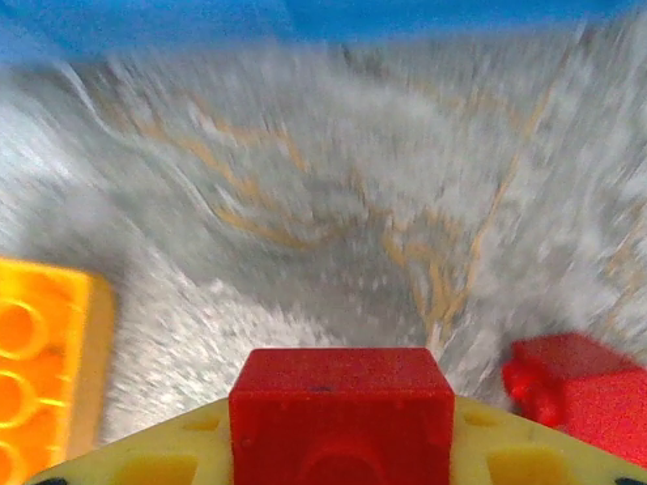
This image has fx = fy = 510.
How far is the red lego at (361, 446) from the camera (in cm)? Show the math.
Actual size ≈ 2.9 cm
Endpoints: (233, 446), (450, 446)
Apparent size = 450 - 233 = 217 px
Depth = focal length × actual size / apparent size = 510 × 2.9 / 217 = 6.8 cm
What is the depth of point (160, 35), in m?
0.099
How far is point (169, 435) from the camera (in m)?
0.075
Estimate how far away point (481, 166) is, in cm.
13.4
